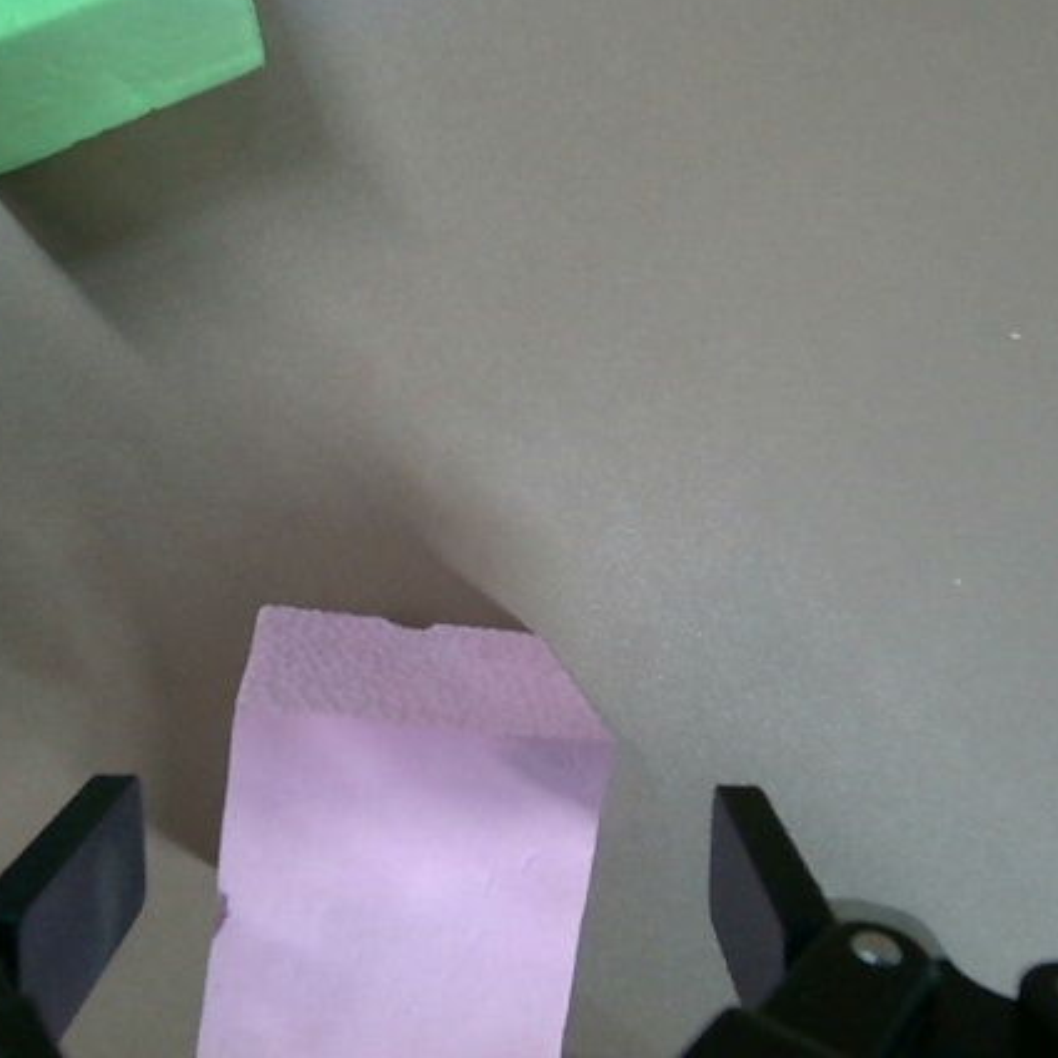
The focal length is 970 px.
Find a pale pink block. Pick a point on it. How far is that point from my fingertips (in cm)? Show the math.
Where the fingertips would meet: pixel (428, 835), depth ~ 16.4 cm
Pale pink block: pixel (417, 782), depth ~ 14.8 cm
Ahead = object depth - fingertip depth = 14.8 - 16.4 = -1.6 cm
Right of the fingertips ~ -0.1 cm
Down from the fingertips ~ -1.4 cm
Total distance = sqrt(ahead**2 + right**2 + down**2) = sqrt((-1.6)**2 + (-0.1)**2 + (-1.4)**2) = 2.1 cm
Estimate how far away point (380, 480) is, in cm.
20.3
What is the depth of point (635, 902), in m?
0.224
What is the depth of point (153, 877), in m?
0.206
